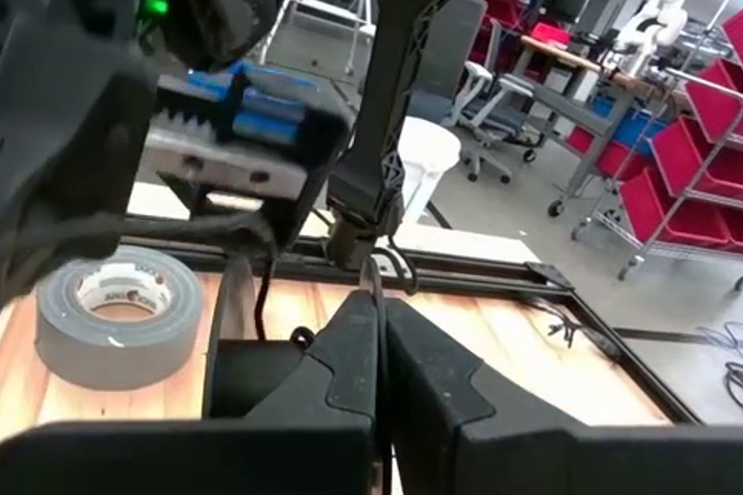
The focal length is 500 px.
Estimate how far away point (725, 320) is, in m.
2.86
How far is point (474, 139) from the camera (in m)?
3.84
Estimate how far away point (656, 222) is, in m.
2.81
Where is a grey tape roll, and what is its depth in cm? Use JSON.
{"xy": [108, 355], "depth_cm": 38.0}
